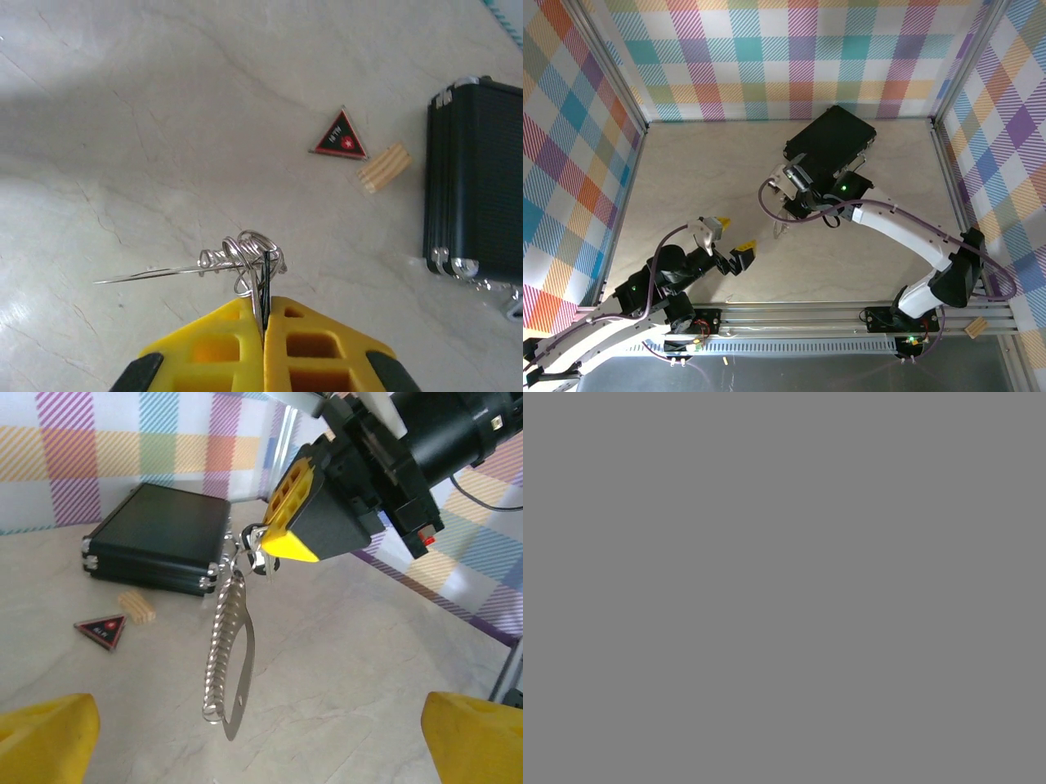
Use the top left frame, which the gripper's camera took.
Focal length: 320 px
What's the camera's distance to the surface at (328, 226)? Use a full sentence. The surface at (328, 226) appears at a camera distance of 33.9 centimetres.
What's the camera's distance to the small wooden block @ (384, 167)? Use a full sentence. The small wooden block @ (384, 167) appears at a camera distance of 34.8 centimetres.
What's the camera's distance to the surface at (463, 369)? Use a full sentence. The surface at (463, 369) appears at a camera distance of 33.6 centimetres.
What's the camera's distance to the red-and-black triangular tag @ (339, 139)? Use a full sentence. The red-and-black triangular tag @ (339, 139) appears at a camera distance of 35.1 centimetres.
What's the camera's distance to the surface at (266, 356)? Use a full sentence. The surface at (266, 356) appears at a camera distance of 6.2 centimetres.
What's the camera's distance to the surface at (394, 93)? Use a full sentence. The surface at (394, 93) appears at a camera distance of 38.4 centimetres.
